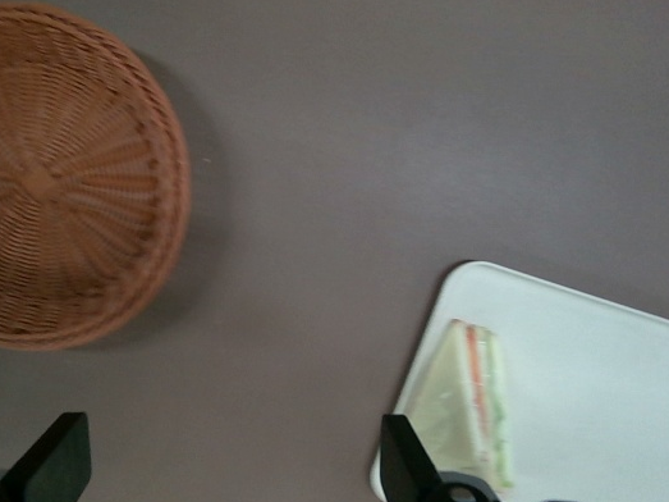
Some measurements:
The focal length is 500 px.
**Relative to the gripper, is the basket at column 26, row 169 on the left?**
yes

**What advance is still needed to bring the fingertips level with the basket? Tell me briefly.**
314 mm forward.

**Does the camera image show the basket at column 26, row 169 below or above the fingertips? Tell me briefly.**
The basket at column 26, row 169 appears above the fingertips in the camera image.

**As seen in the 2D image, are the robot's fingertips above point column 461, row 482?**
Yes.

